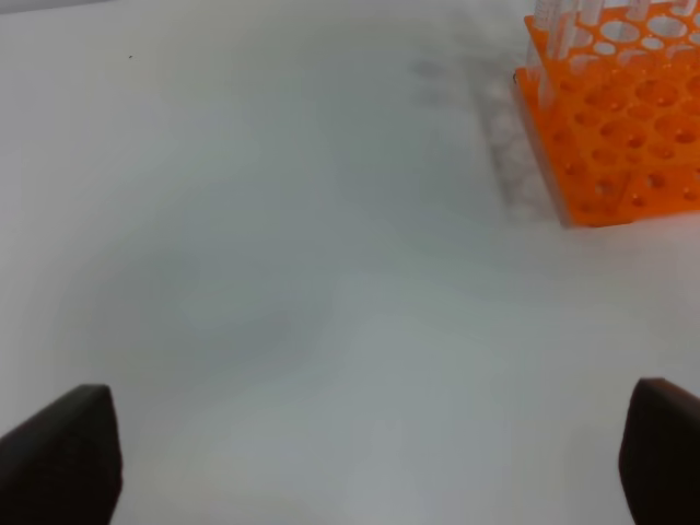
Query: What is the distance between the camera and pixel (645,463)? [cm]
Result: 11.6 cm
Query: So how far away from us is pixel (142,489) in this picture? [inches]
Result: 12.7 in
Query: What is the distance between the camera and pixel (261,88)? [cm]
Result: 52.7 cm
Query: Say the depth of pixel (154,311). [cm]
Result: 39.1 cm
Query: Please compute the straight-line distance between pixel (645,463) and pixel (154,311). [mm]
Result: 323 mm
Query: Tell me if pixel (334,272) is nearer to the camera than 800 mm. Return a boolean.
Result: true
